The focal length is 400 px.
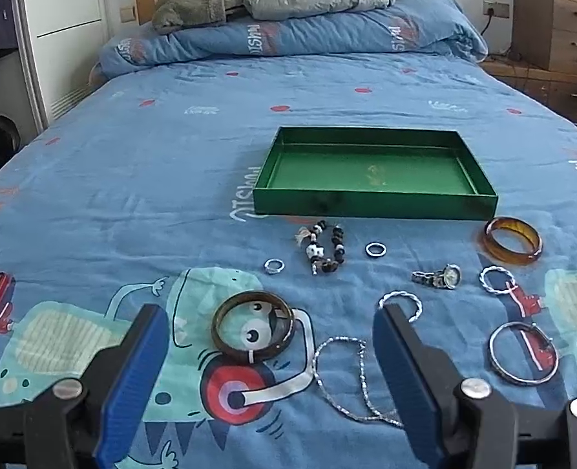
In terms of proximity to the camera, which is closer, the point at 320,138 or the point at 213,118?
the point at 320,138

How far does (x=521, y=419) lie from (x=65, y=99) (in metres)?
1.840

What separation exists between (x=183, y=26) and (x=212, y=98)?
0.644 meters

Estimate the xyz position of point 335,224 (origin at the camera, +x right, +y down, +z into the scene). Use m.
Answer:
(0.054, -0.012, 0.458)

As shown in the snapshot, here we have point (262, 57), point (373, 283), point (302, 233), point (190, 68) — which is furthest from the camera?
point (262, 57)

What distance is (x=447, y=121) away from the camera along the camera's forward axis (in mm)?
745

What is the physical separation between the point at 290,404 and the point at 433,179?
378mm

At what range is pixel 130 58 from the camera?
4.373 ft

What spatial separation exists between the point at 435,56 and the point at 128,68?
120.6cm

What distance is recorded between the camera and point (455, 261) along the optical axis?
0.391 m

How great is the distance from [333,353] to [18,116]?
1.640m

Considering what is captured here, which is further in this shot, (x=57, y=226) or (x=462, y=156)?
(x=462, y=156)

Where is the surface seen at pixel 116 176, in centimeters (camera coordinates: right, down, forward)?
(-28.1, -9.1, 60.3)

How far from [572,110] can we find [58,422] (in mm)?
2236

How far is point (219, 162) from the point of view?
2.000 ft

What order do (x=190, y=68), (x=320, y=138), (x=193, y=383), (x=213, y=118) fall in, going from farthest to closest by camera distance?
(x=190, y=68)
(x=213, y=118)
(x=320, y=138)
(x=193, y=383)

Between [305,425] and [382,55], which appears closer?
[305,425]

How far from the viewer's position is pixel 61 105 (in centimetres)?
143.9

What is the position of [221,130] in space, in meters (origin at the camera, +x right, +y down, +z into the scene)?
(-0.128, -0.196, 0.731)

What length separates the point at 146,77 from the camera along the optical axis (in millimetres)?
1241

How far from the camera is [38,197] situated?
569 mm

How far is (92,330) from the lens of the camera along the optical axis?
345 mm

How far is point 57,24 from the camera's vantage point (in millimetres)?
1320
